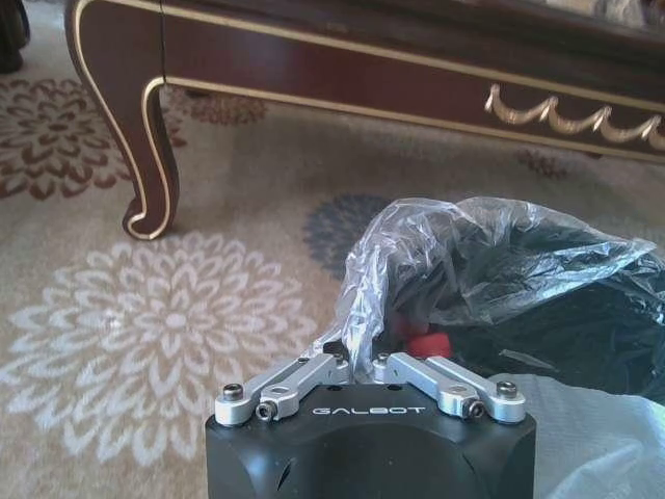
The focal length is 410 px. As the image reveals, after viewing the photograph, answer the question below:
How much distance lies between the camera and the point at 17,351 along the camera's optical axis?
0.554 metres

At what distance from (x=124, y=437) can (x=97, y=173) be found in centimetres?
60.0

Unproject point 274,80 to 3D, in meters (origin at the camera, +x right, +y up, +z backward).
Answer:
(-0.085, 0.253, -0.592)

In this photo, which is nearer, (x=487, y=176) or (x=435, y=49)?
(x=435, y=49)

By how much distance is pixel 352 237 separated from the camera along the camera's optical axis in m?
0.899

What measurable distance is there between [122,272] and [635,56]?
883 millimetres

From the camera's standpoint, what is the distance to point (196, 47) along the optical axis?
1.806 feet

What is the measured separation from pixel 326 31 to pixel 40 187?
646 millimetres

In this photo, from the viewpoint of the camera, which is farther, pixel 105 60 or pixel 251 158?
pixel 251 158

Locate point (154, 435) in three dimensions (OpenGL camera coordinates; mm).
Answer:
(-227, -228, -514)

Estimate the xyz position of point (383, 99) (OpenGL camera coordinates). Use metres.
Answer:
(0.078, 0.240, -0.630)

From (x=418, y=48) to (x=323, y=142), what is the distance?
25.00 inches

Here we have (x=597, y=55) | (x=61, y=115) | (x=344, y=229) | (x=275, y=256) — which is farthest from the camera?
(x=61, y=115)

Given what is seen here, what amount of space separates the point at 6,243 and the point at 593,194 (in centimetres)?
156.1

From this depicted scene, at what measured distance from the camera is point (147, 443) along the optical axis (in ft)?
1.657

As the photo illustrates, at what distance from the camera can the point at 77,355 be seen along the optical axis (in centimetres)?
56.9

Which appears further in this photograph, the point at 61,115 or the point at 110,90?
the point at 61,115

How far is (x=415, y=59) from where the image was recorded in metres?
0.594

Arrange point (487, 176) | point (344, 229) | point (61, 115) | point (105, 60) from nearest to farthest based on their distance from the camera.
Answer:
point (105, 60) < point (344, 229) < point (61, 115) < point (487, 176)

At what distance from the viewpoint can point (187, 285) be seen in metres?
0.703

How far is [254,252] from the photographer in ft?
2.622

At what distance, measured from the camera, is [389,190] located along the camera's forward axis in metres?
1.080

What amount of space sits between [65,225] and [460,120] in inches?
28.43
